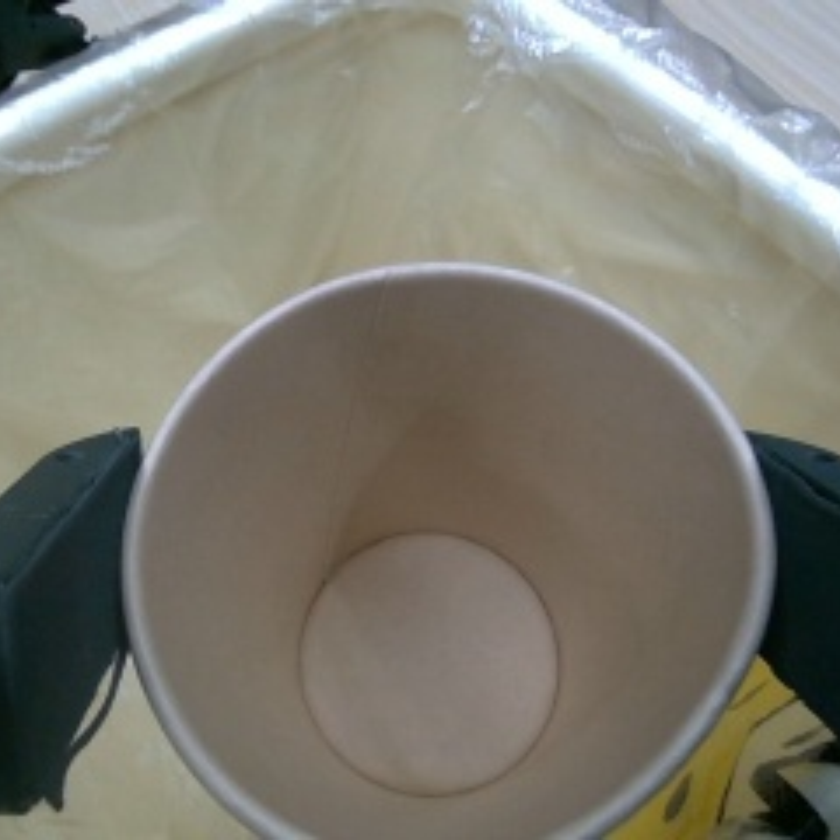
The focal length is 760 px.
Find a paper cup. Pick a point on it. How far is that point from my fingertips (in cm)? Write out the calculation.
Where the fingertips would meet: pixel (422, 478), depth ~ 11.2 cm
Paper cup: pixel (449, 572), depth ~ 15.8 cm
Forward = object depth - fingertip depth = 15.8 - 11.2 = 4.6 cm
Right of the fingertips ~ 1.0 cm
Down from the fingertips ~ 2.3 cm
Distance = sqrt(forward**2 + right**2 + down**2) = sqrt(4.6**2 + 1.0**2 + 2.3**2) = 5.2 cm
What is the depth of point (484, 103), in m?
0.155
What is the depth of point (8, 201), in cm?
13.8
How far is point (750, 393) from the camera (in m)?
0.145
